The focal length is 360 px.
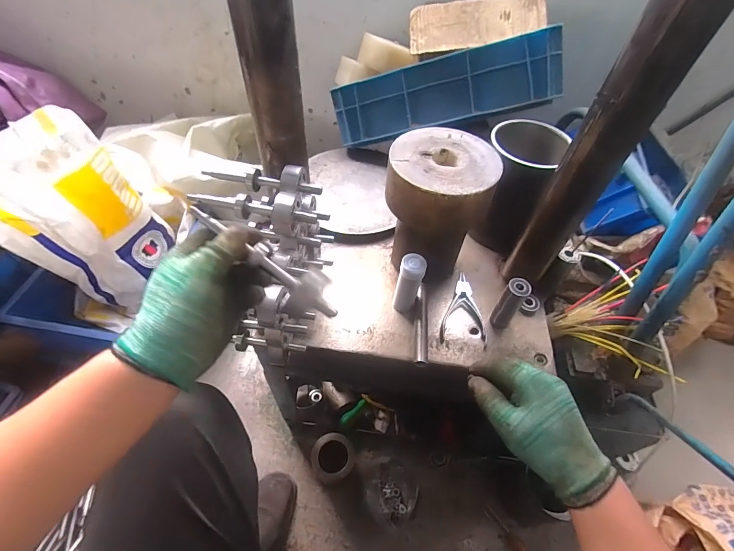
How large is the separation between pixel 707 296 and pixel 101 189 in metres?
1.468

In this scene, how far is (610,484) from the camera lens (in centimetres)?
31.9

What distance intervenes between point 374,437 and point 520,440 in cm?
60.3

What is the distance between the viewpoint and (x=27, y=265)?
0.770 m

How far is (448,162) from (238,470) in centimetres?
49.6

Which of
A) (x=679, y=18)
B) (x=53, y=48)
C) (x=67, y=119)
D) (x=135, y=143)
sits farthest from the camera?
(x=53, y=48)

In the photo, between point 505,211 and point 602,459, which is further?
point 505,211

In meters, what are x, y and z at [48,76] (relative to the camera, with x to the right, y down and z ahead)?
(-0.819, -0.512, 0.929)

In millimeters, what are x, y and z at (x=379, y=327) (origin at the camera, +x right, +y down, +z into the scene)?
(20, 82, 569)

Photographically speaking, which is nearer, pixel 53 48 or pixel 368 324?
pixel 368 324

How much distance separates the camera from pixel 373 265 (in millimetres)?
653

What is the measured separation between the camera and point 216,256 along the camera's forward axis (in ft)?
1.009

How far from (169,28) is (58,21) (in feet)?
1.025

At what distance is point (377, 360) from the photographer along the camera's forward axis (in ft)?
3.057

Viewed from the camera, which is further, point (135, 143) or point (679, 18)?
point (135, 143)

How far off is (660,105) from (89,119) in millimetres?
1266

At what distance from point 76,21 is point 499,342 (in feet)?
4.258

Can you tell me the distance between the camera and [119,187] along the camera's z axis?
0.713 metres

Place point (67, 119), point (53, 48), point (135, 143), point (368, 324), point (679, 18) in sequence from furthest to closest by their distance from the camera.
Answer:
1. point (53, 48)
2. point (135, 143)
3. point (67, 119)
4. point (368, 324)
5. point (679, 18)

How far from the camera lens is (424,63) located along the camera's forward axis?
0.683m

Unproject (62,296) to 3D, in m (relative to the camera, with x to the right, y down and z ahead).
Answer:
(-0.715, 0.050, 0.849)

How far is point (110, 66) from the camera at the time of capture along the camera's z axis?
1019 mm

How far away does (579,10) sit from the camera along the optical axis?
651mm
